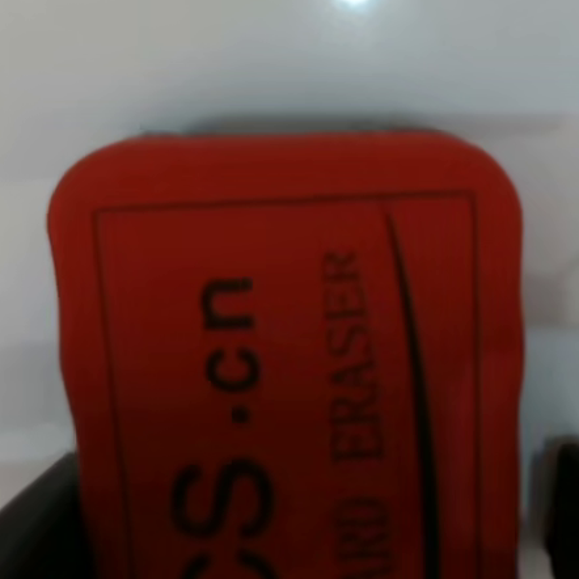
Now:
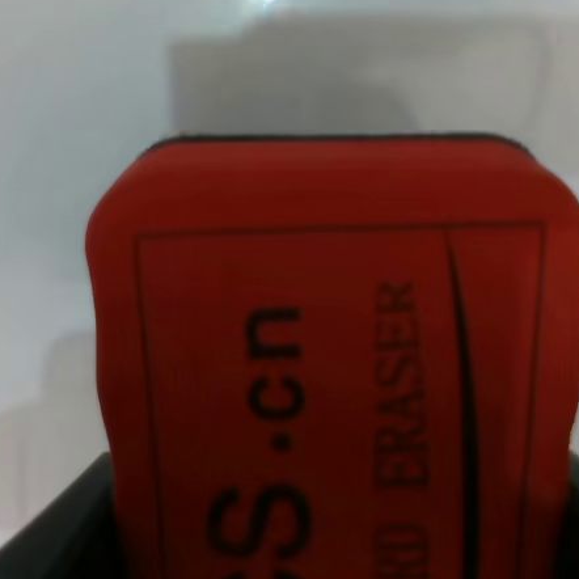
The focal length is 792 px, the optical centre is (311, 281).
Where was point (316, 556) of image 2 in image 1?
moved
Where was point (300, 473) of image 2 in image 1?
moved
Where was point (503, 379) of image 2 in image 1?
moved
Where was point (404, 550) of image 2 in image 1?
moved
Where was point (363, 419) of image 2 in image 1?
moved
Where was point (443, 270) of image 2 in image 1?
moved
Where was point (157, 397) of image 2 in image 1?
moved
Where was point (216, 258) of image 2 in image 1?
moved
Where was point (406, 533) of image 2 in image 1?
moved
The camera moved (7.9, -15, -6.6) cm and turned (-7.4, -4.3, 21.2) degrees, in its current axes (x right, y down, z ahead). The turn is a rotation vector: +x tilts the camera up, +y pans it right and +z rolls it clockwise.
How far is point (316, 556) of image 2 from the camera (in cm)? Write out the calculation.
Match in image 1: it moved, so can't triangulate
Depth ≈ 10.0 cm
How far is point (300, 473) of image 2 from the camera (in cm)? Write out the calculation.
Match in image 1: it moved, so can't triangulate
Depth ≈ 9.8 cm
